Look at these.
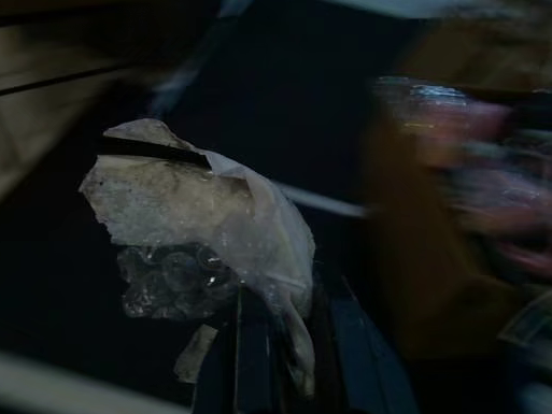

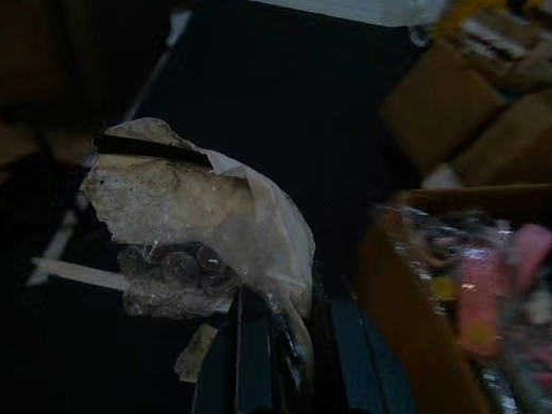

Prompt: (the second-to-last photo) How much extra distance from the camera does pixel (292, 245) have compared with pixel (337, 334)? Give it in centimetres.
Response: 2.0 centimetres

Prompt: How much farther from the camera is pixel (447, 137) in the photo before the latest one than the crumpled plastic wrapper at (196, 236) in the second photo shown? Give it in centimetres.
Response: 69.5 centimetres

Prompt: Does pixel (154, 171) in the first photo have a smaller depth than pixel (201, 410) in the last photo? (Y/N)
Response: N

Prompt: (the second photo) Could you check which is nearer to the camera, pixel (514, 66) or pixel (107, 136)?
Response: Pixel (107, 136)

